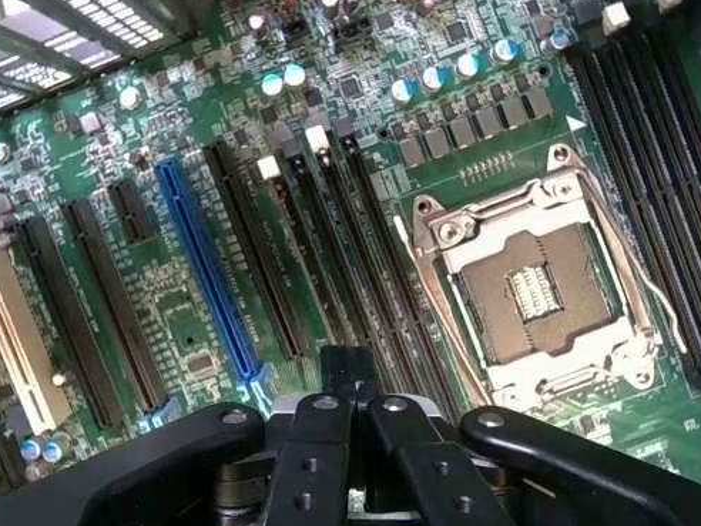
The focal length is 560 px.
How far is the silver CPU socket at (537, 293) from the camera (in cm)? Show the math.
Real size ≈ 8.2 cm
Opposite edges: (501, 194), (573, 389)
Size in pixels = √((573 − 501)² + (389 − 194)²) = 208 px
Depth = focal length × real size ÷ size in pixels = 560 × 8.2 ÷ 208 = 22.1 cm
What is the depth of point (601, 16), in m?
0.207
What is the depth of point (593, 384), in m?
0.220
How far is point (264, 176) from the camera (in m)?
0.203
